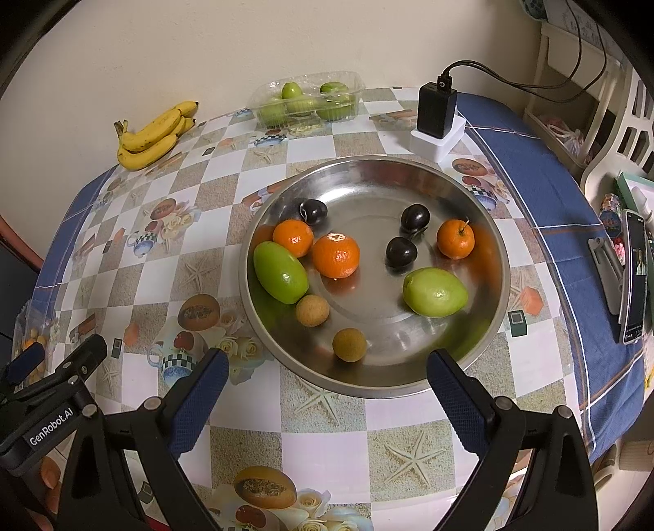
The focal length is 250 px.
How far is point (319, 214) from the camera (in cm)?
24.1
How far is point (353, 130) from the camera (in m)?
0.33
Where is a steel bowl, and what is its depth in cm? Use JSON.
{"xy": [497, 262], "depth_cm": 18.0}
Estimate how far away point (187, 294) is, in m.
0.24
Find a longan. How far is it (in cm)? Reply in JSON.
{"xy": [348, 344], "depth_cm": 17.9}
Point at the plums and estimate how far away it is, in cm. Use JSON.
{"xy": [402, 252], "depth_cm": 20.7}
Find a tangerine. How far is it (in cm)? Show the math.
Position in the image: (336, 255)
Edge pixels: (311, 255), (359, 257)
Apparent size = sqrt((359 - 311)^2 + (257 - 255)^2) = 48 px
Actual size: about 3.9 cm
Distance = focal length * actual size / apparent size = 250 * 3.9 / 48 = 20.3 cm
